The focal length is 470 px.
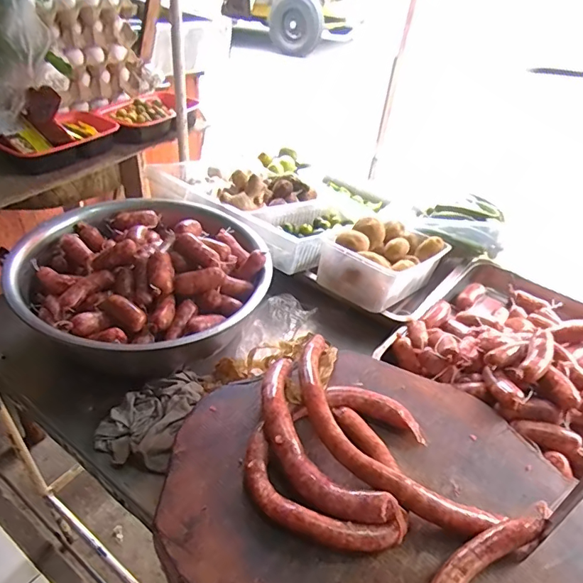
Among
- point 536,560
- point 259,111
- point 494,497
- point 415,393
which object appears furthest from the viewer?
point 259,111

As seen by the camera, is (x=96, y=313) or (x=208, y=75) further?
(x=208, y=75)

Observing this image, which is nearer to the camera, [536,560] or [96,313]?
[536,560]

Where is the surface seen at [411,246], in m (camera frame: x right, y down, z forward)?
(0.218, -0.074, 0.902)

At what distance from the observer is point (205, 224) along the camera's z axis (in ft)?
2.924

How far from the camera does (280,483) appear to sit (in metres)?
0.435

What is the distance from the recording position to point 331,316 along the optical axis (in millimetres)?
851

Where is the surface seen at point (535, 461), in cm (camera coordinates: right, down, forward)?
(26.4, 18.8, 51.1)

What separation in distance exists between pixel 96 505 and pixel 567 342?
1.181 meters

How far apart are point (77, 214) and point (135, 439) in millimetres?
413

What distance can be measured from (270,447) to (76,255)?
1.538ft

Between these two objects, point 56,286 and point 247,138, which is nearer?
point 56,286

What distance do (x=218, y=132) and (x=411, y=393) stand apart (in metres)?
1.568

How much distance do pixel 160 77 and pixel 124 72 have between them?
17.07 inches

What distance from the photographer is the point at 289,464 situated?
442mm

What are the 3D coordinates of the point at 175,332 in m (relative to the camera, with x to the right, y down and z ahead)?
(-0.156, 0.058, 0.613)

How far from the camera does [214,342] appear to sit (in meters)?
0.659

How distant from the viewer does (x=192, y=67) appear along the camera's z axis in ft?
5.174

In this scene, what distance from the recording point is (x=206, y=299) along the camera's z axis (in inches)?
25.53

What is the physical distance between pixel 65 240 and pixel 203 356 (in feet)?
0.974

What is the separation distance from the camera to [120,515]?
3.887 feet

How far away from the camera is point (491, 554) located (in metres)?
0.394

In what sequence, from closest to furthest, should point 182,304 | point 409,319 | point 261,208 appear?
point 182,304 → point 409,319 → point 261,208
